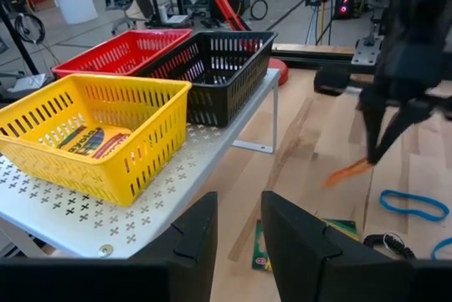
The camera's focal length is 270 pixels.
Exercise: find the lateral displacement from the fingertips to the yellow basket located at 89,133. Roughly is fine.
5 inches left
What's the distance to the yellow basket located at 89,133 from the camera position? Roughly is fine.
11 inches
